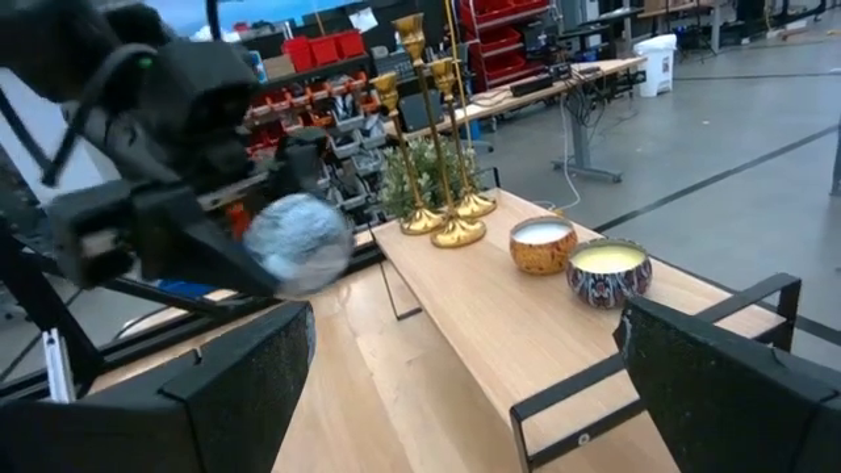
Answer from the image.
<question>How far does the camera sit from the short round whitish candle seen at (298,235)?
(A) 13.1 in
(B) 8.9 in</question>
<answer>B</answer>
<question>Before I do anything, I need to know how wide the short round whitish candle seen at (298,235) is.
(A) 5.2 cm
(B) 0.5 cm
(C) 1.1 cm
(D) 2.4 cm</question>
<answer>A</answer>
